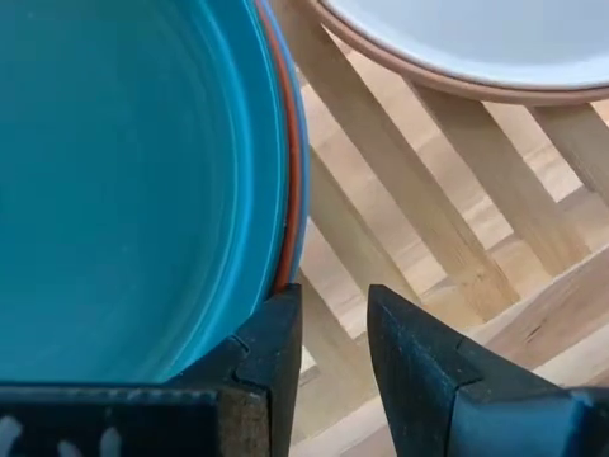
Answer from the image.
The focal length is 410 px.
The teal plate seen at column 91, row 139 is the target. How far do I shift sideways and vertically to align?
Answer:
Left: 3.0 in and up: 1.5 in.
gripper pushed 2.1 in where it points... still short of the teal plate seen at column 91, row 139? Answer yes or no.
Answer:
No.
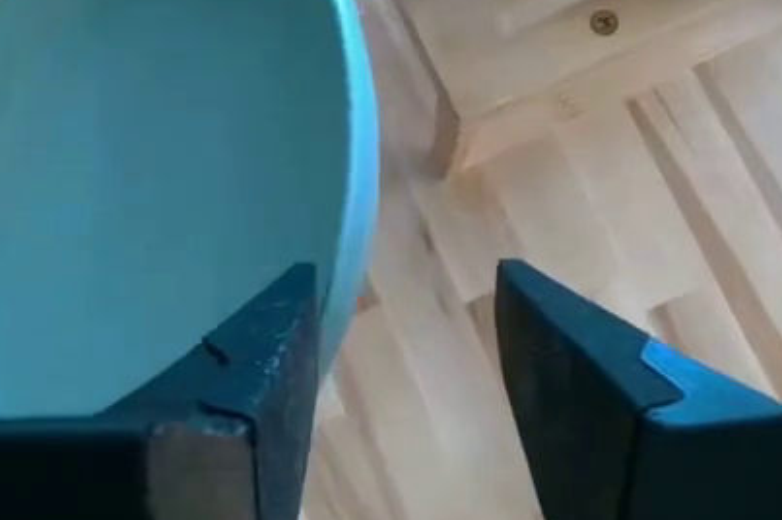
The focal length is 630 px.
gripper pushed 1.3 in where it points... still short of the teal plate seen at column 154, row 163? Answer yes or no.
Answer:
Yes.
